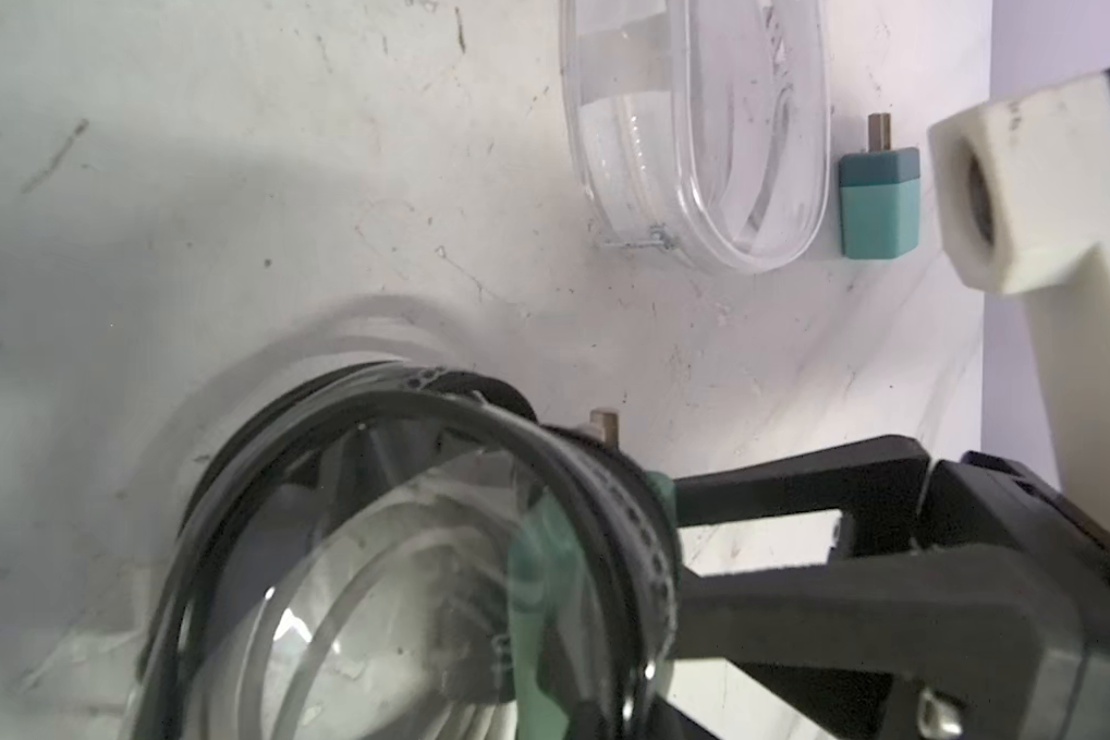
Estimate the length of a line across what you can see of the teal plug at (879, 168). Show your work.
Real size ≈ 6.3 cm
Edge pixels: (879, 113), (879, 258)
Size in the image = 258 - 113 = 145 px
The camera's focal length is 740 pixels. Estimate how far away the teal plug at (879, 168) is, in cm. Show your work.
Depth = focal length · real size / size in the image = 740 · 6.3 / 145 = 32.2 cm
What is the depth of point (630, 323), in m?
0.217
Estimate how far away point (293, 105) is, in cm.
13.3
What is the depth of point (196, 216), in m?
0.121
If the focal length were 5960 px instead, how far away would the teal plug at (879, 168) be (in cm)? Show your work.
Depth = focal length · real size / size in the image = 5960 · 6.3 / 145 = 259.0 cm
